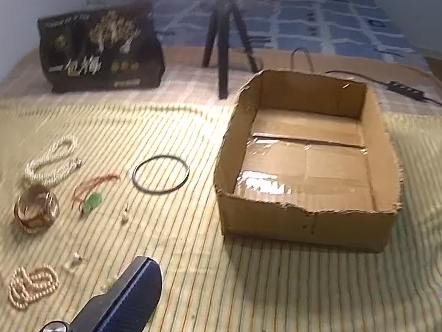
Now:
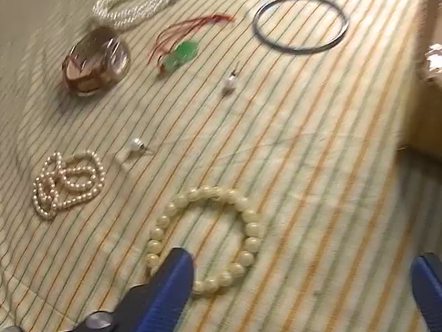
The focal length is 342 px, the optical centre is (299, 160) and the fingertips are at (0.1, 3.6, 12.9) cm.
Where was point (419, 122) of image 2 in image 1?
[224, 216]
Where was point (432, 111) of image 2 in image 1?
[227, 208]
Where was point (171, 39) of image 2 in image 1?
[83, 192]
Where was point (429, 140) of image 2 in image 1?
[234, 224]
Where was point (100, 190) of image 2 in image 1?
[57, 286]
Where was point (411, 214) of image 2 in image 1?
[237, 267]
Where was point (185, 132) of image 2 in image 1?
[104, 247]
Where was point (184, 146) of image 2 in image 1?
[105, 254]
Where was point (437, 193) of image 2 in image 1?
[251, 253]
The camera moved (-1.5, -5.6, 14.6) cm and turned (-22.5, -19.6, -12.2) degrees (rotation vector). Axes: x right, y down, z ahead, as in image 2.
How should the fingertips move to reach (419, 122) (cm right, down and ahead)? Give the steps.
Same point in image 1: (224, 216)
Lens distortion: too large to triangulate
Depth by eye ≈ 15.1 cm
Right of the camera ≈ 5.6 cm
Down from the camera ≈ -1.8 cm
Offset = (right, down, depth) − fingertips = (5.6, -1.8, 15.1) − (0.1, 3.6, 12.9) = (5.5, -5.4, 2.2) cm
Is that point where the fingertips would close? no
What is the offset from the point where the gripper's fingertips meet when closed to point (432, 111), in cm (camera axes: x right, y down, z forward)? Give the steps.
Same point in image 1: (227, 208)
Lens distortion: too large to triangulate
Depth by eye ≈ 13.9 cm
Right of the camera ≈ 5.8 cm
Down from the camera ≈ -2.2 cm
Offset = (right, down, depth) − fingertips = (5.8, -2.2, 13.9) − (0.1, 3.6, 12.9) = (5.7, -5.8, 1.0) cm
Is that point where the fingertips would close? no
